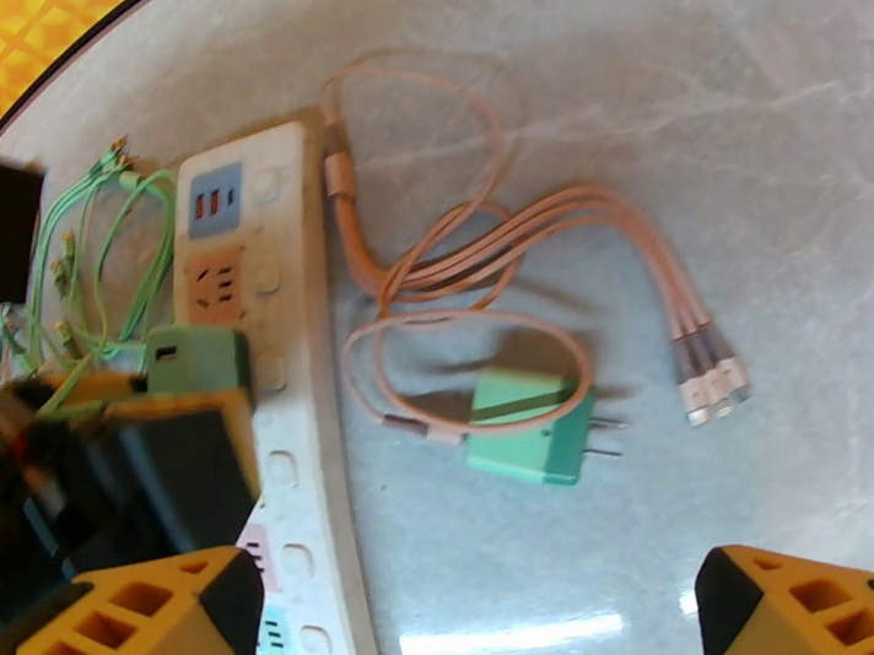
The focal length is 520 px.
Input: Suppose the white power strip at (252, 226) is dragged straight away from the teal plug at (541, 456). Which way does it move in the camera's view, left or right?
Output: Left.
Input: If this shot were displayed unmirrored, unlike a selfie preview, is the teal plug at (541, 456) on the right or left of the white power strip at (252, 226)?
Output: Right.
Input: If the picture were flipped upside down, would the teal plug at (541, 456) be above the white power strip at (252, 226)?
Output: Yes.
